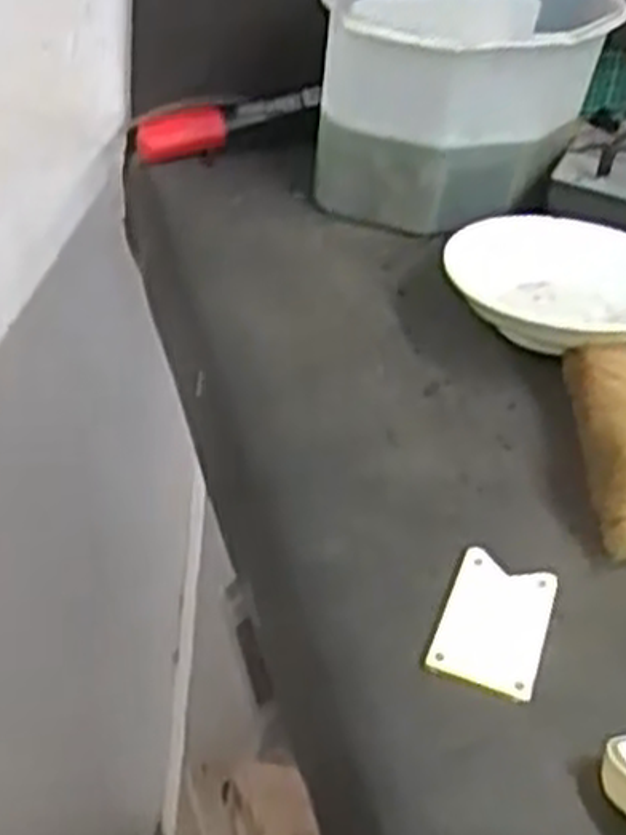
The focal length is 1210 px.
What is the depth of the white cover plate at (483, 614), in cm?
41.7
